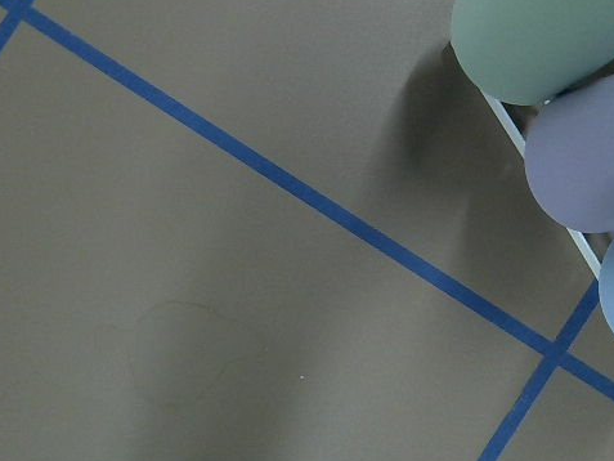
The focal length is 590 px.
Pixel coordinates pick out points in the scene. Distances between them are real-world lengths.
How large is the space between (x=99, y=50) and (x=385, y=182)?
7.74 inches

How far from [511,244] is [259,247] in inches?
6.16

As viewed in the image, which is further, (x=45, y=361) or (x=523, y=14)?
(x=45, y=361)

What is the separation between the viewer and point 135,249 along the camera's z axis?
37.5 cm

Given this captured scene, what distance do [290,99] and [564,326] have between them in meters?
0.221

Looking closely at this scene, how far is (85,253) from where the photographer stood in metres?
0.376

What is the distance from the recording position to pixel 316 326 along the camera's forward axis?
0.366 meters

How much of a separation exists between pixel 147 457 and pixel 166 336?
0.075 meters

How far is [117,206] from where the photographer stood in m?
0.377

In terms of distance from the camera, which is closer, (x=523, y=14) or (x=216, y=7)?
(x=523, y=14)

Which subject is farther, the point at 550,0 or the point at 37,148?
the point at 37,148

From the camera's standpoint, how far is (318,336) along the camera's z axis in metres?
0.366

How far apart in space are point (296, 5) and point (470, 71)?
12.8 cm

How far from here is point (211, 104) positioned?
1.235 ft

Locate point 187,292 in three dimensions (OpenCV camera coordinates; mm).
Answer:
(-74, 39, 372)

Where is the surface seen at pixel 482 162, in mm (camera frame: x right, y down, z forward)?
(109, -42, 365)

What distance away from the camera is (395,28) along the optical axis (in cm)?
37.2

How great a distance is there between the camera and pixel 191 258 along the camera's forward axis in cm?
37.3

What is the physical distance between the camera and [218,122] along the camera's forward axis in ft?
1.233

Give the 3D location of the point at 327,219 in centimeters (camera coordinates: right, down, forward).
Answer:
(1.3, -0.7, 36.9)

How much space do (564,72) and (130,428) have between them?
316 millimetres
